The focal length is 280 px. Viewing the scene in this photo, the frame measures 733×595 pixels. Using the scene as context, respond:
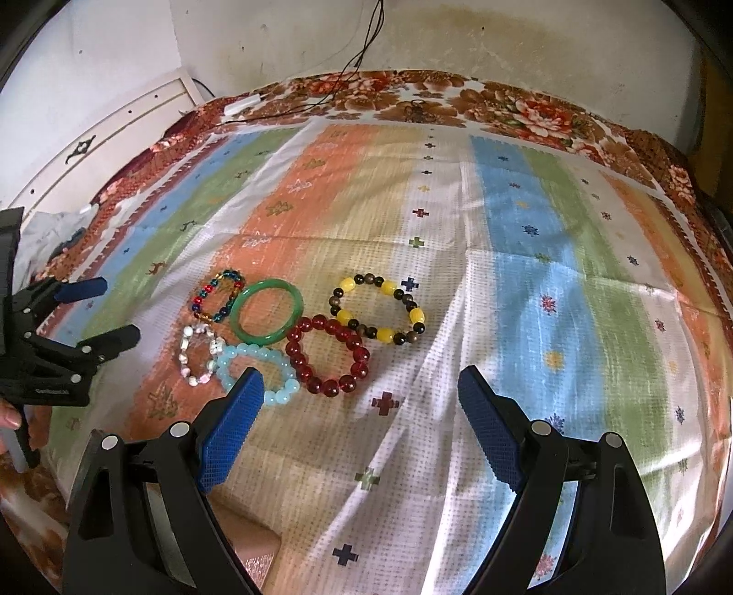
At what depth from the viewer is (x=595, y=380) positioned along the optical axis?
180 millimetres

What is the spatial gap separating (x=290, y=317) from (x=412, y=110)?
0.643m

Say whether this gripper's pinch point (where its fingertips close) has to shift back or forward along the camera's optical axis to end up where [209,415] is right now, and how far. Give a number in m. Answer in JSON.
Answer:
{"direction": "back", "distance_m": 0.052}

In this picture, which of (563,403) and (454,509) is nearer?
(454,509)

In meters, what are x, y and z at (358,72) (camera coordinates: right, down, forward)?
(-0.023, -0.767, 0.719)

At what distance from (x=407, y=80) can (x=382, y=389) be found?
2.910ft

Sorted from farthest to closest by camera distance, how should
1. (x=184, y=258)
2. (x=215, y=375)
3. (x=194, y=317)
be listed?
1. (x=184, y=258)
2. (x=194, y=317)
3. (x=215, y=375)

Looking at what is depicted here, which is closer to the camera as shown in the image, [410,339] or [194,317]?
[410,339]

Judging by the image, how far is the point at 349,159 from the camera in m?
0.434

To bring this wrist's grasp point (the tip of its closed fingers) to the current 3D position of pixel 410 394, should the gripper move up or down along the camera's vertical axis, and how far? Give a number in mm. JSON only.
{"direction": "down", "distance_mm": 33}

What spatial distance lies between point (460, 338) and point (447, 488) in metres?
0.120

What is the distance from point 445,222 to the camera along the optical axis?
312 millimetres

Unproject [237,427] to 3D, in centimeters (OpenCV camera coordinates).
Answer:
(-4.5, 4.5, 8.5)

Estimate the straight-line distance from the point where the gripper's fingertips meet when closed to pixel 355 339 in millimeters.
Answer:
93

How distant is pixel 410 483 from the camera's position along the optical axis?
15.2 cm

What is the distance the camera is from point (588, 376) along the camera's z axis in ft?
0.602

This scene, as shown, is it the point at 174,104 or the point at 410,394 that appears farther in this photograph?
the point at 174,104

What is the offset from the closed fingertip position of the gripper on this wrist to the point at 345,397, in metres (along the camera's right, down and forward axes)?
(-0.016, 0.036, 0.071)

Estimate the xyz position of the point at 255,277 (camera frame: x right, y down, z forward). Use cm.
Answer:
(-11.7, -2.4, 28.6)

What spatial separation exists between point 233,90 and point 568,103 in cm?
125.6

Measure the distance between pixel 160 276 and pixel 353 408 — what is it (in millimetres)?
296

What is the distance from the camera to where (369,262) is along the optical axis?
0.280 meters

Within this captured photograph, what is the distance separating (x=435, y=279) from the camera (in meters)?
0.260

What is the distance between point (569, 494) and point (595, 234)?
34.3 cm

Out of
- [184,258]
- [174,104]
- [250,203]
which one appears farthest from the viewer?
[174,104]

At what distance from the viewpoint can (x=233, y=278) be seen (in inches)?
11.13

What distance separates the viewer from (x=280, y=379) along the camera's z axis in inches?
8.29
